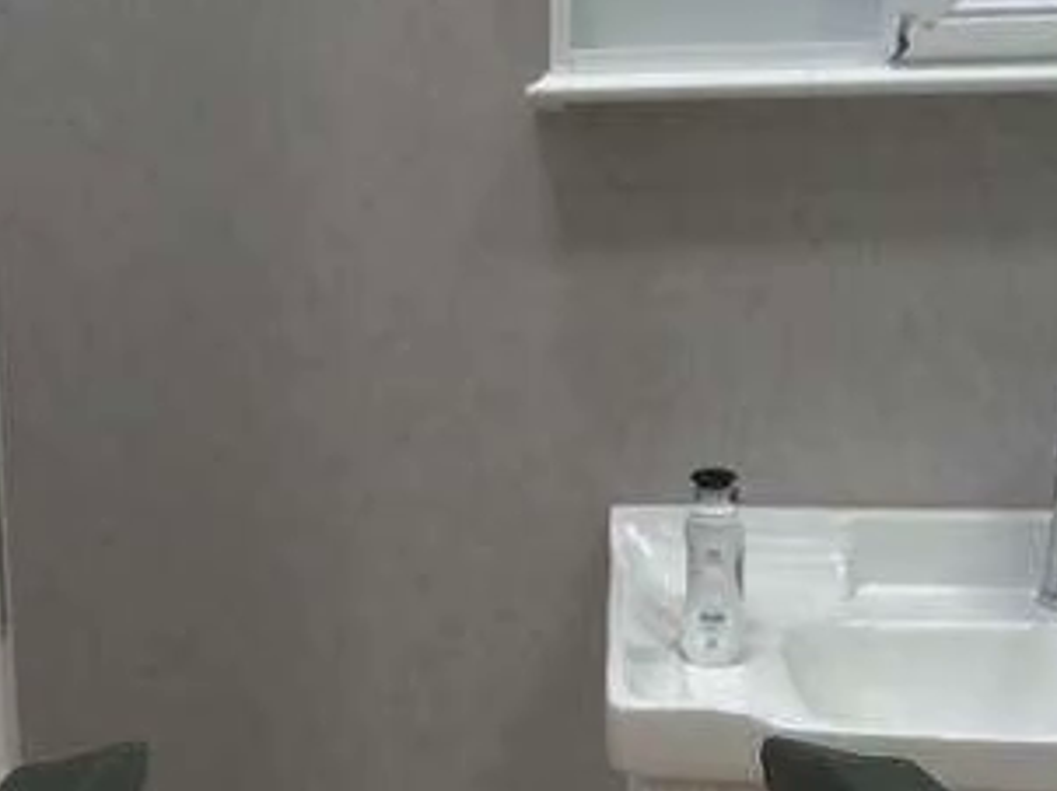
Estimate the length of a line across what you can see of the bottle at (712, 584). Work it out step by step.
Actual span ~ 14.5 cm
Edge pixels: (712, 470), (712, 663)
Span in the image = 663 - 470 = 193 px
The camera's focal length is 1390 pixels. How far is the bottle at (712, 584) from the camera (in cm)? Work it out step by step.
Depth = focal length * actual span / span in the image = 1390 * 14.5 / 193 = 104.4 cm
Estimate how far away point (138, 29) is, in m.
1.271
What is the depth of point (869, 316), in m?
1.226
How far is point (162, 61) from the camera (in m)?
1.273
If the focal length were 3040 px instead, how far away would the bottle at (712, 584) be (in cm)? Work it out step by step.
Depth = focal length * actual span / span in the image = 3040 * 14.5 / 193 = 228.4 cm
